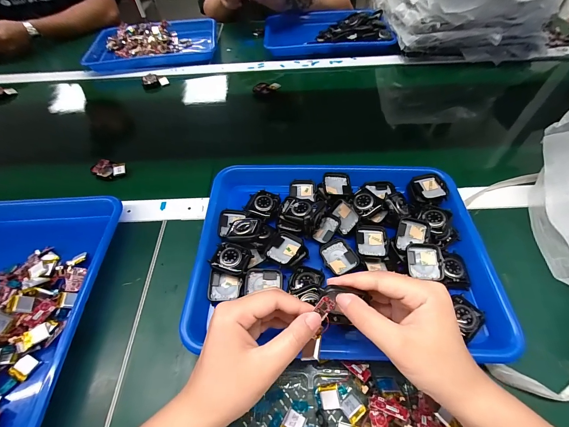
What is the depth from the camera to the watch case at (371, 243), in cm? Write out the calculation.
Edge pixels: (356, 242), (387, 242)
Physical size across the view ≈ 3.8 cm
Size in the image = 387 - 356 = 31 px
Focal length ≈ 270 px
Depth = focal length · physical size / size in the image = 270 · 3.8 / 31 = 33.1 cm
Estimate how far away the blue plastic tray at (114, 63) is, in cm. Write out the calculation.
Edge pixels: (82, 57), (217, 43)
Physical size across the view ≈ 36.1 cm
Size in the image = √((217 - 82)² + (57 - 43)²) = 136 px
Depth = focal length · physical size / size in the image = 270 · 36.1 / 136 = 71.7 cm
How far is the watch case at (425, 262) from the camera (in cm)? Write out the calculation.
Edge pixels: (407, 262), (442, 262)
Physical size across the view ≈ 4.0 cm
Size in the image = 442 - 407 = 35 px
Depth = focal length · physical size / size in the image = 270 · 4.0 / 35 = 30.9 cm
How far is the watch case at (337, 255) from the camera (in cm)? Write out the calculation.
Edge pixels: (329, 242), (349, 271)
Physical size across the view ≈ 4.2 cm
Size in the image = √((349 - 329)² + (271 - 242)²) = 35 px
Depth = focal length · physical size / size in the image = 270 · 4.2 / 35 = 32.4 cm
